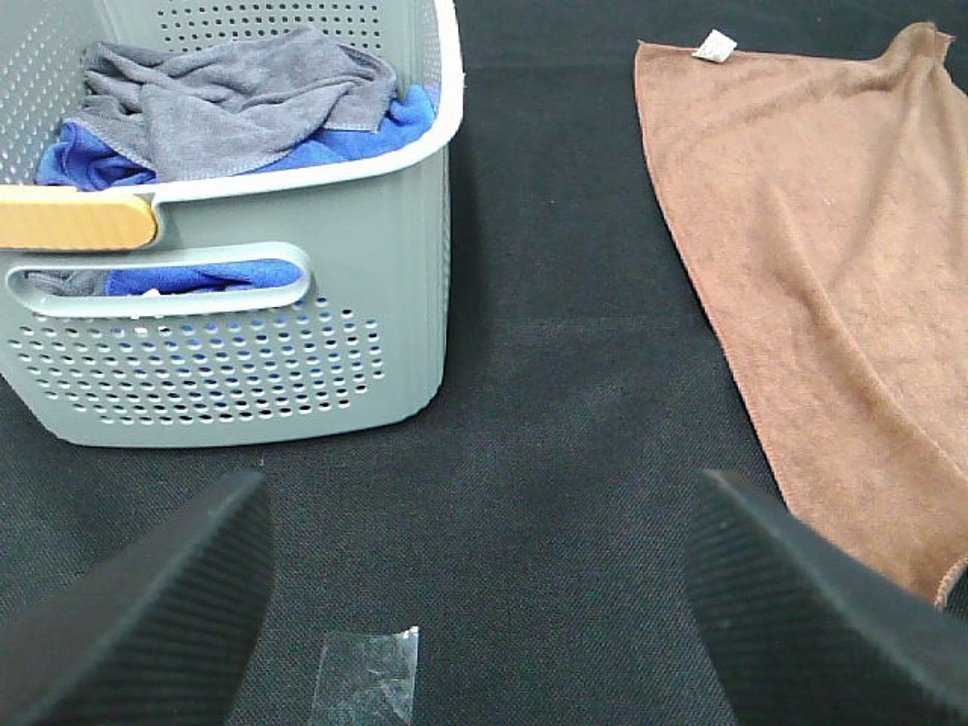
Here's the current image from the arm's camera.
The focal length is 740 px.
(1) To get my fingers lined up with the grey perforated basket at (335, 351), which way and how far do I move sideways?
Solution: The lateral shift required before the jaws line up with the grey perforated basket at (335, 351) is 68 mm to the left.
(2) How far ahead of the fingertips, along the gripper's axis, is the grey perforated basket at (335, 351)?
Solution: The forward distance from the fingertips along the gripper's axis to the grey perforated basket at (335, 351) is 237 mm.
